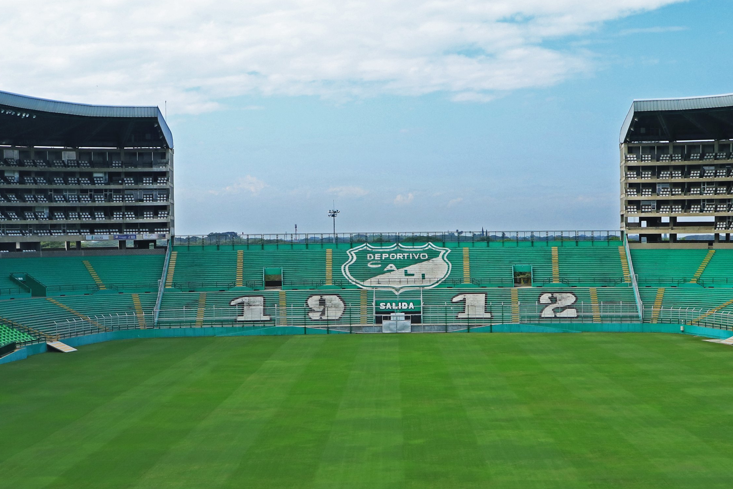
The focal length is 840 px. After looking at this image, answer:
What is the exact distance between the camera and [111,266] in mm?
72762

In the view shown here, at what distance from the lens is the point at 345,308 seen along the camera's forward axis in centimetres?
6611

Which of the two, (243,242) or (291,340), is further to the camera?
(243,242)

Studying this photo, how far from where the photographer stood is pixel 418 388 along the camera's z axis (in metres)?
38.1

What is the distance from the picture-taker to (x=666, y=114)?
240 feet

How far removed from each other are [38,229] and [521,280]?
42.7 metres

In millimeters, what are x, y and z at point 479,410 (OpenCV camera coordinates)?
(4518, 6612, 32733)

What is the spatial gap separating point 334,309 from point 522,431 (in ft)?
124

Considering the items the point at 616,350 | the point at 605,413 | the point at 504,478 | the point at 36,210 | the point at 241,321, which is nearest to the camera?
the point at 504,478

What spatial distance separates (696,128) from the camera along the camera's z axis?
7634 centimetres

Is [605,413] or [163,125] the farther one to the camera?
[163,125]

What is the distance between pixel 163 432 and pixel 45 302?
37.2 m

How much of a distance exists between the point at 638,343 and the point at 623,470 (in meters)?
30.4

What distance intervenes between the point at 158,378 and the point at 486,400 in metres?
16.8

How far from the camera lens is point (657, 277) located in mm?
70240

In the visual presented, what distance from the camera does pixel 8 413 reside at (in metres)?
33.6

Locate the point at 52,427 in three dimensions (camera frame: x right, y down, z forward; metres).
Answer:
(-11.68, 6.83, 30.93)

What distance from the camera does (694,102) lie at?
68.4 metres

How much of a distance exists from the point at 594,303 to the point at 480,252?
13.7 meters

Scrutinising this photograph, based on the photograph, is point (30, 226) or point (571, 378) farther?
point (30, 226)

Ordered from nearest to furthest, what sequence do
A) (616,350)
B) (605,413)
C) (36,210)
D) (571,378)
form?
(605,413)
(571,378)
(616,350)
(36,210)

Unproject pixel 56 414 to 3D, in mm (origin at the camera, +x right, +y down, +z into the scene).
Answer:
(-12398, 6821, 33298)

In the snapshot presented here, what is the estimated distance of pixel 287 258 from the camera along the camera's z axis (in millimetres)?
75972
